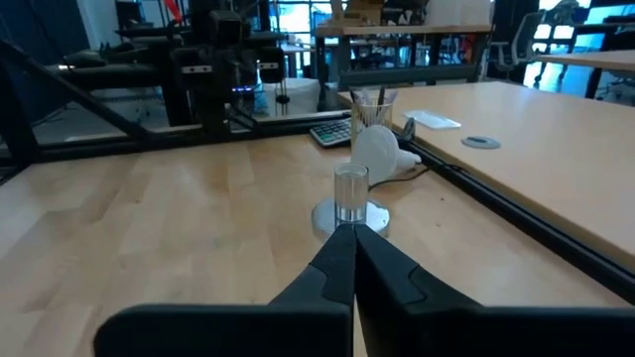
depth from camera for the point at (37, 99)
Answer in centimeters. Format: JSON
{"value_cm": 350.1}

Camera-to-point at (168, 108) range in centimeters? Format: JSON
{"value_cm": 103.6}

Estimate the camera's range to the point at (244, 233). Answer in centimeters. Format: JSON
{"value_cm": 40.6}

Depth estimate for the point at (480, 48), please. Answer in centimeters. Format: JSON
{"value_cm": 256.7}

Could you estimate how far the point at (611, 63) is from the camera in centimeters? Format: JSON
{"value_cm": 122.3}

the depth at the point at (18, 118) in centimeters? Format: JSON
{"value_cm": 59.8}

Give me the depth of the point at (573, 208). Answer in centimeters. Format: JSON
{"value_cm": 43.7}

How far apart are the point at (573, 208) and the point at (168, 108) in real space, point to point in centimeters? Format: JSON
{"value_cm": 106.6}

